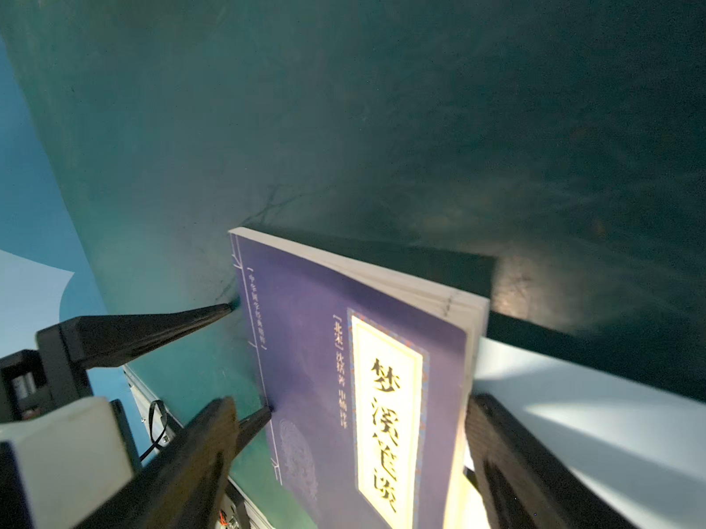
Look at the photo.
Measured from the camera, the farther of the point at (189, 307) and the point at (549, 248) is the point at (189, 307).
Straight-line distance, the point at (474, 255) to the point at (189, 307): 23.3cm.
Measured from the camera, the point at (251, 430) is 18.3cm away.
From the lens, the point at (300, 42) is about 10.1cm away.
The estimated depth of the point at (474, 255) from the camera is 9.0cm.
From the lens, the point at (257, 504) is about 29.1cm away.
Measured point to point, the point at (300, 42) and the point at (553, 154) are 8.7cm apart.
